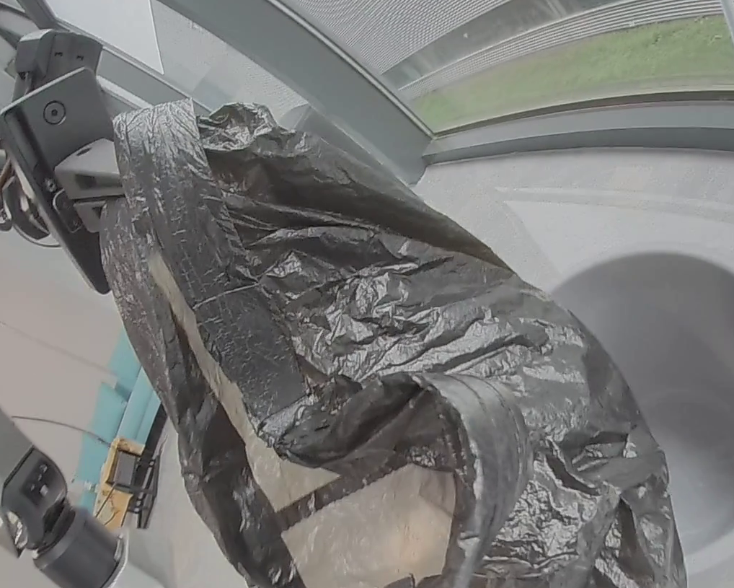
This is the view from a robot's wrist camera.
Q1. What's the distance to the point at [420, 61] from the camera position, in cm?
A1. 86.7 centimetres

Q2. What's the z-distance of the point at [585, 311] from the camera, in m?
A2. 0.284 metres

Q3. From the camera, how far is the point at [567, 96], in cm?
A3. 67.8 centimetres

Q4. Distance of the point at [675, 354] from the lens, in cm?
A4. 26.9 centimetres

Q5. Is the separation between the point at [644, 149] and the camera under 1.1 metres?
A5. yes

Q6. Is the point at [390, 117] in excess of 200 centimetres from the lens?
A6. no

